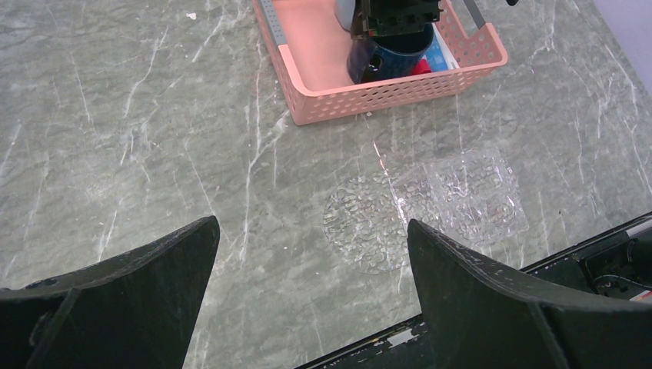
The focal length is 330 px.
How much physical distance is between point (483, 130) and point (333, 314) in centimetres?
34.2

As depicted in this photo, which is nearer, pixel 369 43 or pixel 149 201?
pixel 149 201

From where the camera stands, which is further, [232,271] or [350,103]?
[350,103]

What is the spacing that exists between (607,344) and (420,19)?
336 millimetres

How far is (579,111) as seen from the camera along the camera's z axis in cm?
55.9

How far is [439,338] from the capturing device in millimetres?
108

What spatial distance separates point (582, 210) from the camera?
0.493 m

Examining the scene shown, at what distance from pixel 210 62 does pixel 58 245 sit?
255 millimetres

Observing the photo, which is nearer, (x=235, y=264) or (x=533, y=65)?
(x=235, y=264)

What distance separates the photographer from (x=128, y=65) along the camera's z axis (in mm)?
379

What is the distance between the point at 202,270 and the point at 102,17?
40.9 cm

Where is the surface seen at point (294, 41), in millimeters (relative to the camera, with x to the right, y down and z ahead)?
(-42, -196, 445)

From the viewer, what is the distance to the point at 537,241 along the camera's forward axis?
1.490 feet

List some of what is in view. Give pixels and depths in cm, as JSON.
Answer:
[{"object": "table", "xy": [154, 115], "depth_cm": 37.0}]

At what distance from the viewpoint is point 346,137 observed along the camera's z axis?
42.5cm

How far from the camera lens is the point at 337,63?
17.84 inches

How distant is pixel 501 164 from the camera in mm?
478

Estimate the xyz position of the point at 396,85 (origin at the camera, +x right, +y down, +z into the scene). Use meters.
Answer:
(0.082, -0.116, 0.380)
